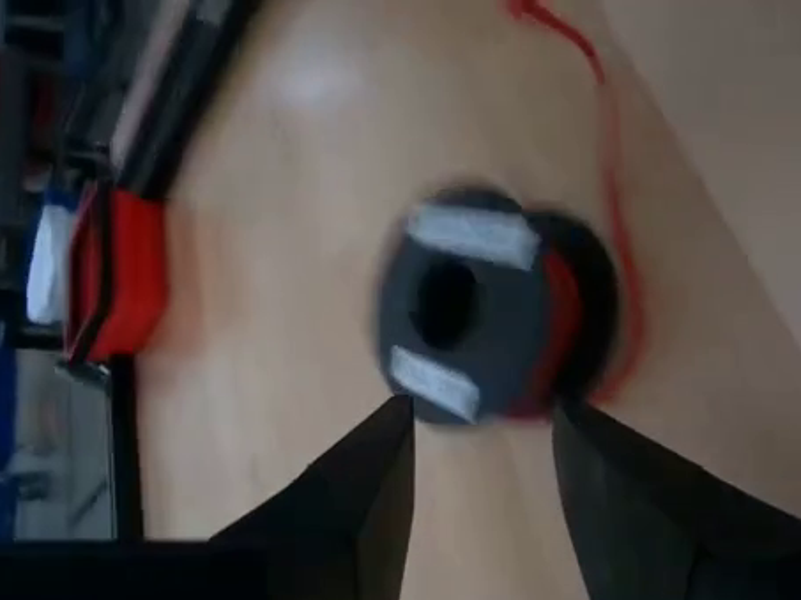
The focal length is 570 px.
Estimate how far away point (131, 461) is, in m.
0.470
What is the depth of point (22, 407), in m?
4.851
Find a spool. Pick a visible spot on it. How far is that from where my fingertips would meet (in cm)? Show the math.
Where the fingertips would meet: at (493, 423), depth ≈ 11.0 cm
Spool: at (497, 298), depth ≈ 15.4 cm
Forward = object depth - fingertip depth = 15.4 - 11.0 = 4.4 cm
Right of the fingertips ≈ 0.5 cm
Down from the fingertips ≈ -2.6 cm
Distance = sqrt(forward^2 + right^2 + down^2) = sqrt(4.4^2 + 0.5^2 + (-2.6)^2) = 5.1 cm
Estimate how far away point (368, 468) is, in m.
0.074
